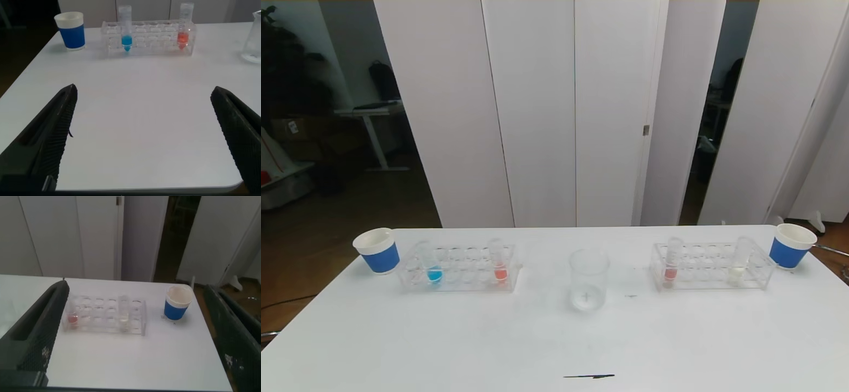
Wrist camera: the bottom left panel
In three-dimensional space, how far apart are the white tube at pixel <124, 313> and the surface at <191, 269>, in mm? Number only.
1367
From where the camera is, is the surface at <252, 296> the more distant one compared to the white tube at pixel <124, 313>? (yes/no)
yes
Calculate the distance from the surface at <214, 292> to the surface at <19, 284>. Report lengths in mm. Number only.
696
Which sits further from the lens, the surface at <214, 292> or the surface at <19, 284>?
surface at <19, 284>
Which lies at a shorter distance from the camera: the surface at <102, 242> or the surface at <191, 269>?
surface at <102, 242>
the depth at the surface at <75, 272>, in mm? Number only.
1530
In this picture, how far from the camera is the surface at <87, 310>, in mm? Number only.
493
